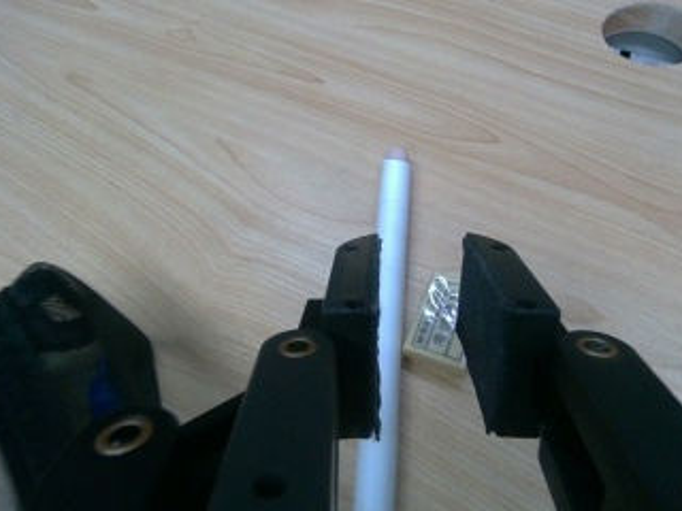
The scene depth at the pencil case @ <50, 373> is 12 centimetres.
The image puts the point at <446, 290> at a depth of 17 centimetres.
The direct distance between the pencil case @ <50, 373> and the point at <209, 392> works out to 7 centimetres.
